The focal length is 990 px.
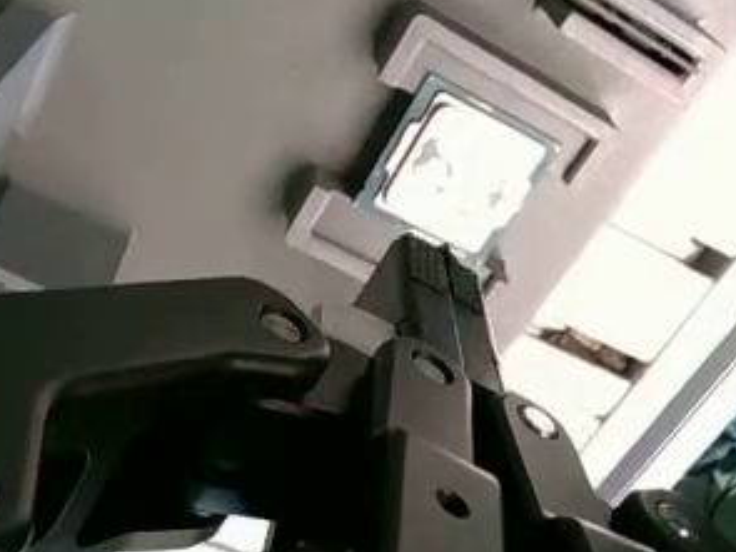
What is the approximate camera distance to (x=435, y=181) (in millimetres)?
243

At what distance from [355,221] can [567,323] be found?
0.076 metres

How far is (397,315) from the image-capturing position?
0.151 m

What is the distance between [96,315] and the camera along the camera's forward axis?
9.9 cm

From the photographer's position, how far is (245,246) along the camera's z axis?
26.5cm

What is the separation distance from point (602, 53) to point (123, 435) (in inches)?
6.16

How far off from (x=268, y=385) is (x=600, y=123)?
0.157m

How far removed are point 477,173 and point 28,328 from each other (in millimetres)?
164

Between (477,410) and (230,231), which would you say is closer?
(477,410)

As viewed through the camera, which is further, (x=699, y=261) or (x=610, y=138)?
(x=699, y=261)

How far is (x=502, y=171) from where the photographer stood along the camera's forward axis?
0.797 ft

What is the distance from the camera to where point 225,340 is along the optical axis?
0.349ft

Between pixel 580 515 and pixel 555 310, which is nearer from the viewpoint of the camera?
pixel 580 515

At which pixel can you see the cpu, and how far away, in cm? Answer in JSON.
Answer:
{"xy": [457, 171], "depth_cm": 24.2}

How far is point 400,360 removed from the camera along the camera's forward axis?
0.122m

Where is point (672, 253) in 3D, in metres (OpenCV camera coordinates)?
(0.086, -0.006, 0.280)

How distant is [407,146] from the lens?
0.788ft

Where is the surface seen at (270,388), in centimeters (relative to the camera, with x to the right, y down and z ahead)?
(-1.1, 1.3, 10.9)
